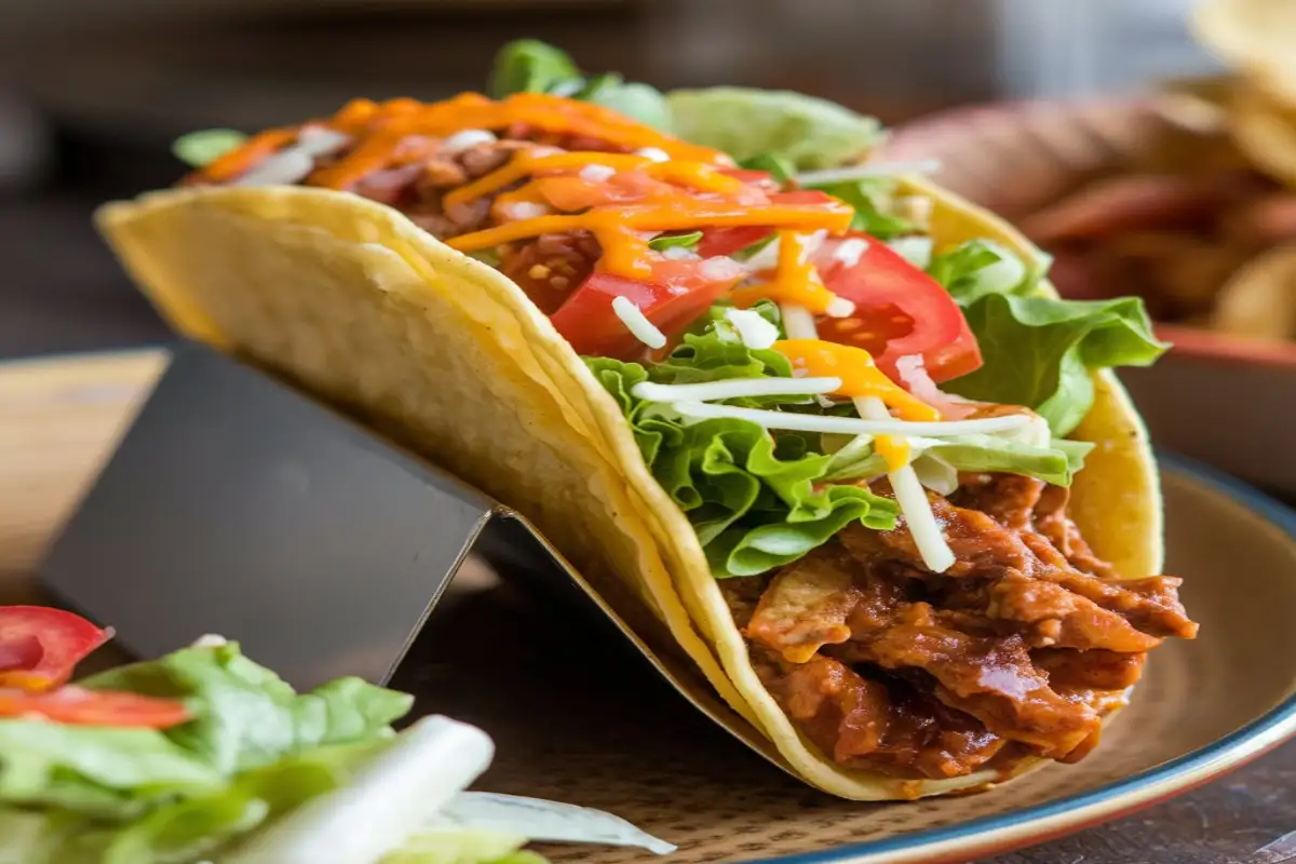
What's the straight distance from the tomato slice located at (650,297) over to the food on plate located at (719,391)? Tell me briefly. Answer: Estimated: 1.7 cm.
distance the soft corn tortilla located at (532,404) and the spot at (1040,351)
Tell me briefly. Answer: Roughly 6.8 cm.
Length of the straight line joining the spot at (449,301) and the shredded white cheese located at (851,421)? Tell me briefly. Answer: Straight line: 4.8 cm.
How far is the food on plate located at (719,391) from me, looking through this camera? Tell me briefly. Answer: About 23.4 cm from the camera.
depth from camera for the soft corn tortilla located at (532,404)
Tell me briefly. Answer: Maybe 24.1 cm.
